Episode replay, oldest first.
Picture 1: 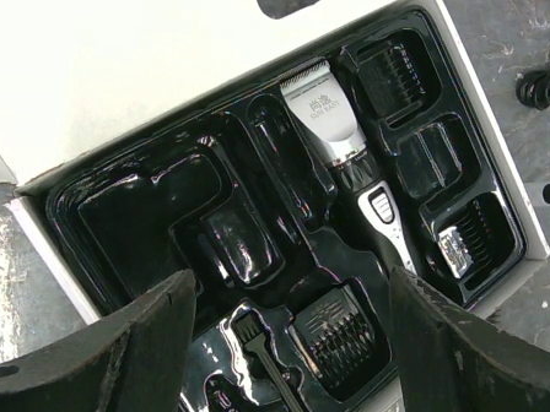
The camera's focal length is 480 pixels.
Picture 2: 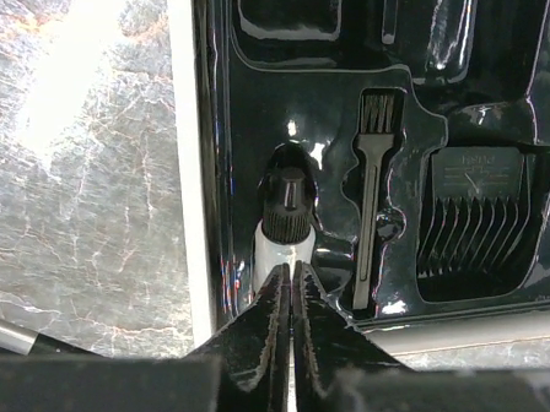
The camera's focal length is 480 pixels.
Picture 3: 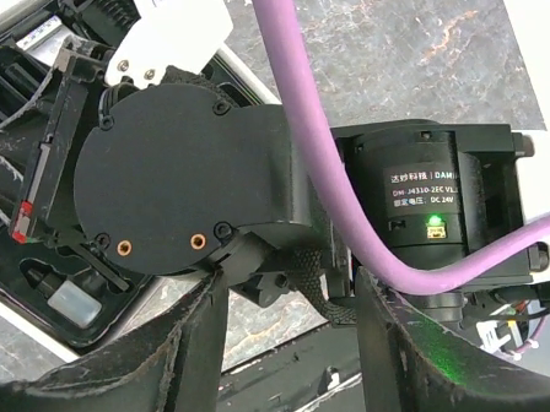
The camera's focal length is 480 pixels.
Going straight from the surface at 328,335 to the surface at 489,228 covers 32.7cm.
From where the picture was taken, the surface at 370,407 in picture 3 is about 11.7cm away.
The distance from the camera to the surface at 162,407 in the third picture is 7.7cm.
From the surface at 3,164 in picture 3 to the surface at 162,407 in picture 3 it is 23.0cm.
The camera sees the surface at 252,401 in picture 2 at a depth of 4.4cm.
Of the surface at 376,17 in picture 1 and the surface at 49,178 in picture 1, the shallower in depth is the surface at 49,178 in picture 1.
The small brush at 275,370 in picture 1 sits 26.3cm from the camera.
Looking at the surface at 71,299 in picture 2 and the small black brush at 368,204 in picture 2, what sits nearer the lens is the small black brush at 368,204 in picture 2.
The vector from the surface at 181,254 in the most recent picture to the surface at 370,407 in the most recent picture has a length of 6.5cm.
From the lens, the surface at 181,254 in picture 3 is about 13.6cm away.
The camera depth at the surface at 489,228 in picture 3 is 18.8cm.
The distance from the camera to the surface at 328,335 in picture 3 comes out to 48.9cm.
